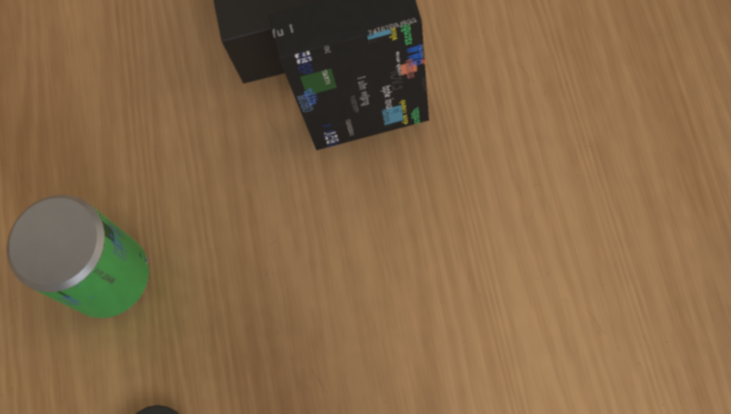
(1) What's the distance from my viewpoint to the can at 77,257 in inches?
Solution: ~25.7in.
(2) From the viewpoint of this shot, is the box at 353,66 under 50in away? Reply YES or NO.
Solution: YES.
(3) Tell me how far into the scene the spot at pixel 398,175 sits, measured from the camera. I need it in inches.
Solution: ~30.2in.
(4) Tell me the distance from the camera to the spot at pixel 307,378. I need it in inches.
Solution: ~28.4in.
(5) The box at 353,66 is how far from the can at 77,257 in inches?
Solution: ~9.6in.
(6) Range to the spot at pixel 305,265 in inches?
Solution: ~29.5in.
